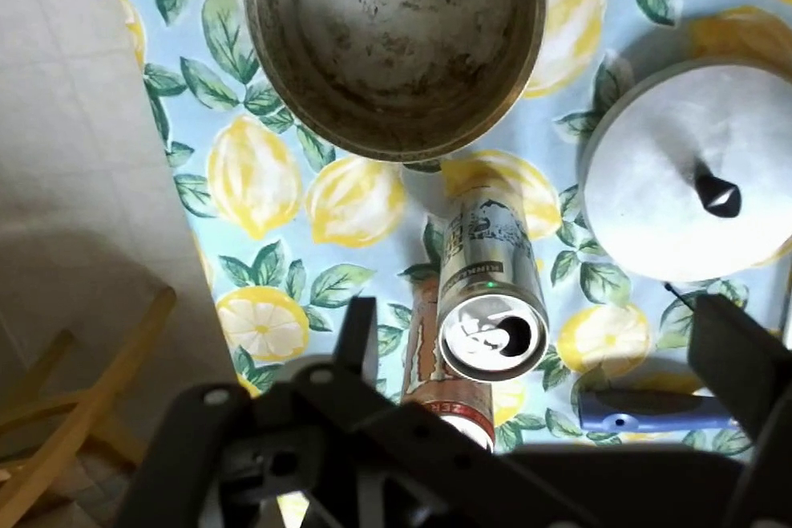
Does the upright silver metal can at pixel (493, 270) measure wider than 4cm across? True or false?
True.
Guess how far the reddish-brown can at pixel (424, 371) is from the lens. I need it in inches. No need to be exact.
14
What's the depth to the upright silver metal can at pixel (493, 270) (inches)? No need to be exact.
12
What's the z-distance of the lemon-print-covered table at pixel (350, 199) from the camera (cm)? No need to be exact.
43
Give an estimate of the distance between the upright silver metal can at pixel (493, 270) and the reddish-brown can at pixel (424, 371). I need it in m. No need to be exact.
0.09
